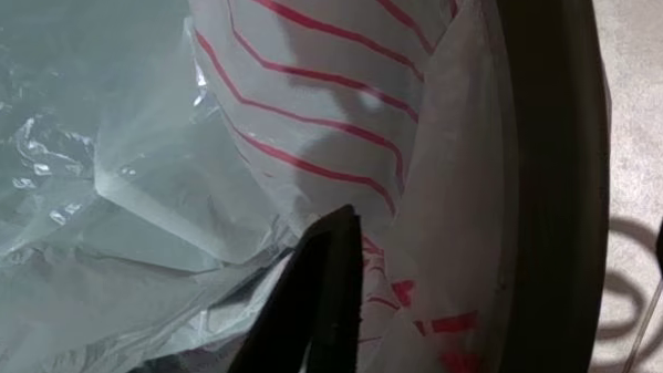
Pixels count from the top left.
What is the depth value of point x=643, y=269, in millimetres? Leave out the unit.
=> 340
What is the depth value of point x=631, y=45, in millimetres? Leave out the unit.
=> 329
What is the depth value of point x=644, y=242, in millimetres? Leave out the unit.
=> 336
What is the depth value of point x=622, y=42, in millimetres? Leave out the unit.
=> 330
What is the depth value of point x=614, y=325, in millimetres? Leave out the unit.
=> 348
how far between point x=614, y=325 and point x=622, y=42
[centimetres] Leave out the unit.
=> 14.4
